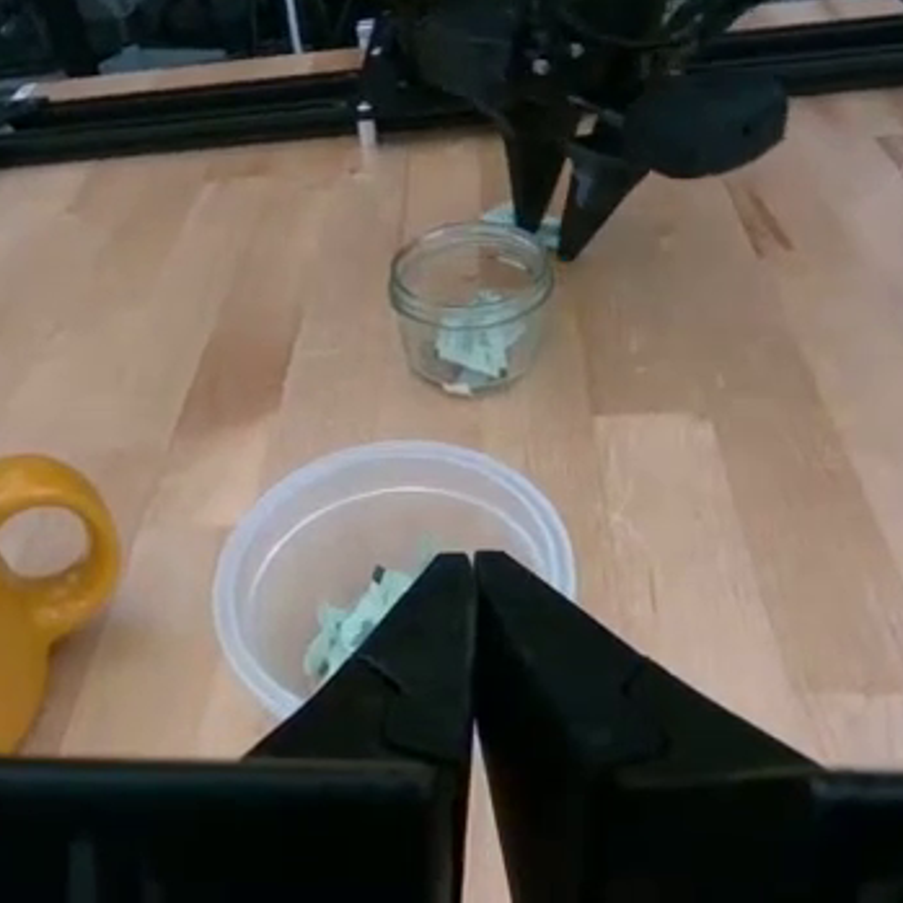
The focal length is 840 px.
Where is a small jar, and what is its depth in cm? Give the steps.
Pixel: (472, 272)
Opposite edges: (472, 223), (472, 394)
Size in the image = 394 − 223 = 171 px
True size ≈ 8.0 cm
Distance from the camera = focal length × true size ÷ size in the image = 840 × 8.0 ÷ 171 = 39.3 cm
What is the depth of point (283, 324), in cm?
44.0
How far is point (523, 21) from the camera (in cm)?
34.2
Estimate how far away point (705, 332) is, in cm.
38.8
